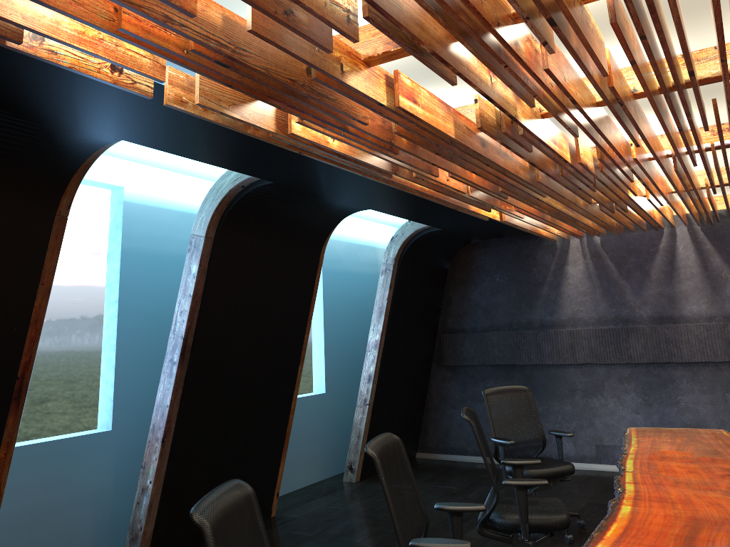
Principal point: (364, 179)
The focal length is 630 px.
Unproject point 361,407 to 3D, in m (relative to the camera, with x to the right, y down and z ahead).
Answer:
(-0.05, 2.89, 7.92)

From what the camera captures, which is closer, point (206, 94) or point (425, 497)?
point (206, 94)

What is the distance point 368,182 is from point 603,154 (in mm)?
1876

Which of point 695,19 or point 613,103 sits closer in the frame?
point 613,103

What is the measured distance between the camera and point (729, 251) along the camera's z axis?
7555mm

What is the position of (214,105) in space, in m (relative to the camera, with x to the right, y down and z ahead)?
(-0.75, -0.37, 3.13)

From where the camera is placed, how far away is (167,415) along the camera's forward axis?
16.9 feet

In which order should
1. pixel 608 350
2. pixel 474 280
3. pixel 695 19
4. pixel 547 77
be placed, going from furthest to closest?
pixel 474 280
pixel 608 350
pixel 695 19
pixel 547 77

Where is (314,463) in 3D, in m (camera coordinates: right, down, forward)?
(-0.64, 3.58, 7.90)

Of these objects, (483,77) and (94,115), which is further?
(94,115)

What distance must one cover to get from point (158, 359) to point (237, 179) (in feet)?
7.22

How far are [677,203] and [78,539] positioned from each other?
666 cm

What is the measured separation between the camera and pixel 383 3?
2248 millimetres

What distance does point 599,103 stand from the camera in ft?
12.5

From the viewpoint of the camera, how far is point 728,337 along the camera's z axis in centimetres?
737

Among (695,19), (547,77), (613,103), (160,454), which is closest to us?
(547,77)

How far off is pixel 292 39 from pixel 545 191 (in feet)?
11.2

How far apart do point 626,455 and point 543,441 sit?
4.66 ft

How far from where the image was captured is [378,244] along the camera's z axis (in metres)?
10.2

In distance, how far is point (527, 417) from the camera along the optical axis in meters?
6.13

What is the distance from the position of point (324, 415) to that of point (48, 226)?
5.22 metres

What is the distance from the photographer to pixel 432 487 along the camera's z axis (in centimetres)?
735

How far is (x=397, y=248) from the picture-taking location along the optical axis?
8.06 meters
